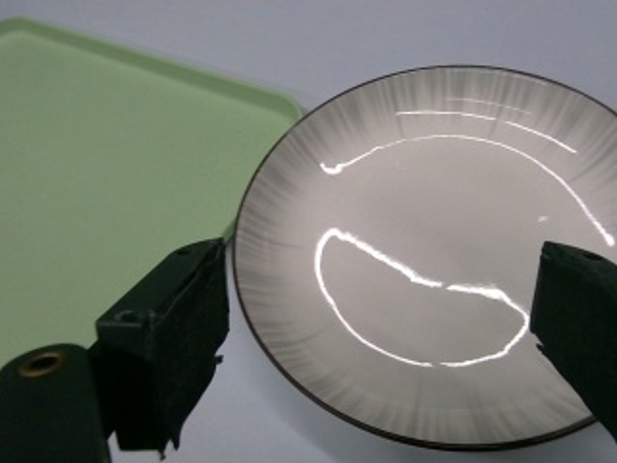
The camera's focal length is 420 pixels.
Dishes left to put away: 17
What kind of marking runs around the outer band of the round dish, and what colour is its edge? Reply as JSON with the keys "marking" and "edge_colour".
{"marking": "radiating streaks", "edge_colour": "dark brown"}

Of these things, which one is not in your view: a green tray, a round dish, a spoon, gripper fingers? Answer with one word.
Spoon

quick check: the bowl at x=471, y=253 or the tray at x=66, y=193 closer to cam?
bowl

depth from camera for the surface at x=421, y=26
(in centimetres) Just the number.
28.6

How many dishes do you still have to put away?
17 dishes

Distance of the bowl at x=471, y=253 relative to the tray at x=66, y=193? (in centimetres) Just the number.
24.9

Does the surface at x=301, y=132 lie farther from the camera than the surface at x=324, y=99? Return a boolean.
false

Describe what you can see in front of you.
A shiny, round grey dish with a dark rim sits on a pale surface, with bright reflections across it. To its left is a flat, light green tray, partly out of view. My two black gripper fingers reach in from the lower left and the right.

